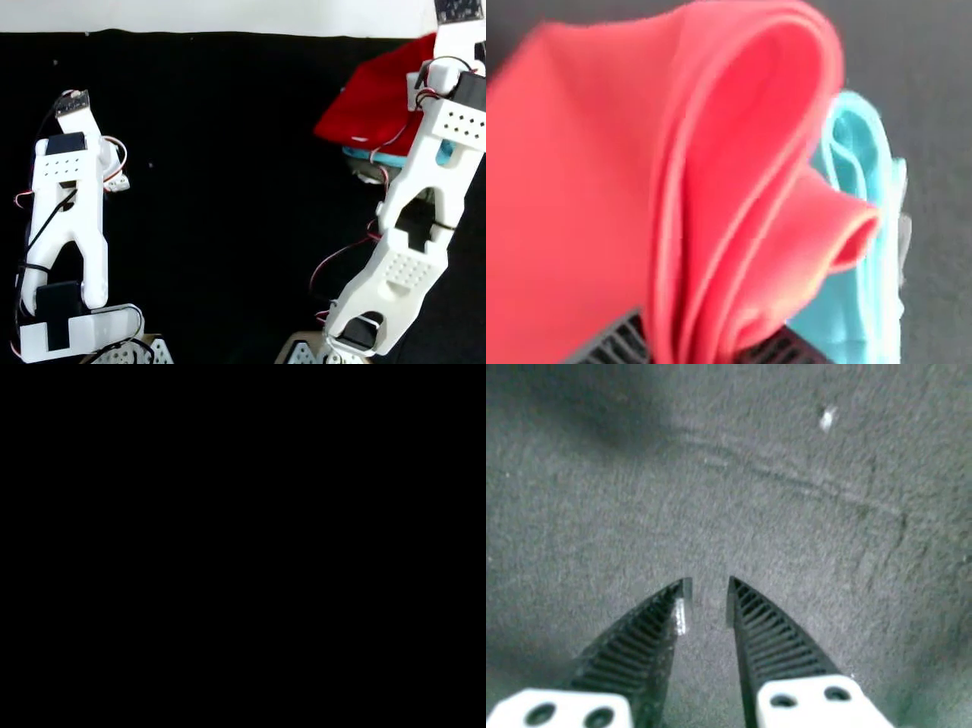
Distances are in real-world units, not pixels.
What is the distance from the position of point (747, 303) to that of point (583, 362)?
0.03 meters

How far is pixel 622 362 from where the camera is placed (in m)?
0.10

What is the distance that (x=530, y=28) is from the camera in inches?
12.15

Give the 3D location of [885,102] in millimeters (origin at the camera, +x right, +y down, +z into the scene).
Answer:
(95, -48, 352)

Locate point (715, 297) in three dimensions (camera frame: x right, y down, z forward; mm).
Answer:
(-3, 22, 110)

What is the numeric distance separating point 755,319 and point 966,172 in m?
0.28

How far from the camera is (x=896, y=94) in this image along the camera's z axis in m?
0.35

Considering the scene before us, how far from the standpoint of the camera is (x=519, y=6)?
310 millimetres

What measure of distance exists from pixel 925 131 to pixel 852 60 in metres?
0.06

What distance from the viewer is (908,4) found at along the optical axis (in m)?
0.38

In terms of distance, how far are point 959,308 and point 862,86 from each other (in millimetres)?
142

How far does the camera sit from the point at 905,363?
0.31 metres

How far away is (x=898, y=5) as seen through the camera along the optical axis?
37.4 centimetres

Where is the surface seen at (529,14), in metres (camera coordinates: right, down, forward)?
(-0.107, -0.090, 0.310)

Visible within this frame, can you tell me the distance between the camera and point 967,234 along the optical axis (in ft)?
1.11

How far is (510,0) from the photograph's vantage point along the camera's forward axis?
310 millimetres
